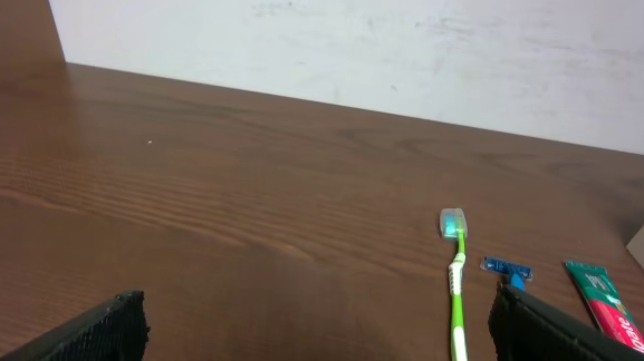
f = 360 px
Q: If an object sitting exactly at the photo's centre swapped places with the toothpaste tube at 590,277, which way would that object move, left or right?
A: right
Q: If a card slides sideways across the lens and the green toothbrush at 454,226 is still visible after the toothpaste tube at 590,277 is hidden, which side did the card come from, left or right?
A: right
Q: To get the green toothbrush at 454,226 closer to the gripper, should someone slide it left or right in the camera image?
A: left
